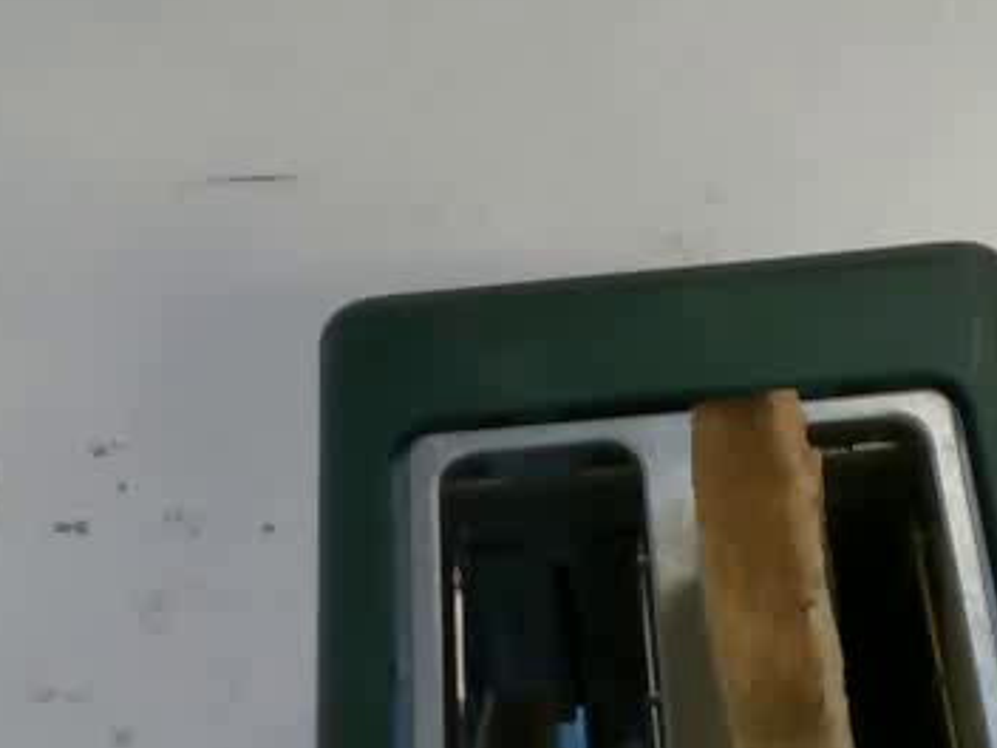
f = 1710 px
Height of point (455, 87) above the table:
0.0 cm
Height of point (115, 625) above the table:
0.0 cm
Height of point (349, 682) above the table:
16.0 cm
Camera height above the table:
41.9 cm
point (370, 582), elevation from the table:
16.0 cm
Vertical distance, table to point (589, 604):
10.6 cm
